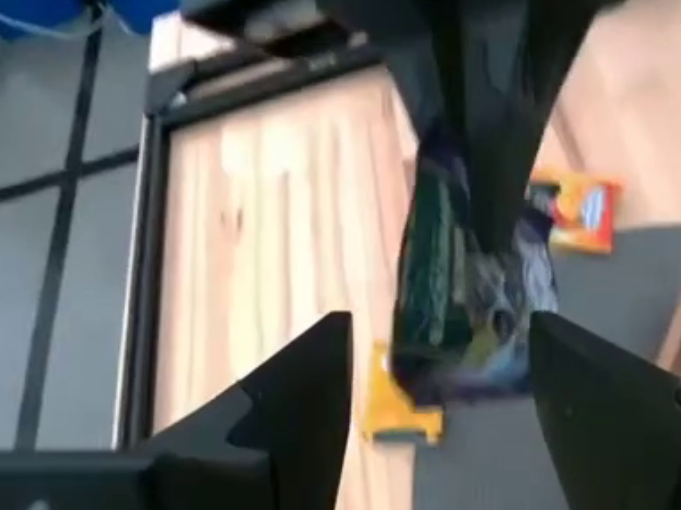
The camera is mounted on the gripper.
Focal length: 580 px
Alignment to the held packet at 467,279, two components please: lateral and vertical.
0.8 cm right, 0.0 cm up
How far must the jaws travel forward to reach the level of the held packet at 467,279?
About 2.8 cm
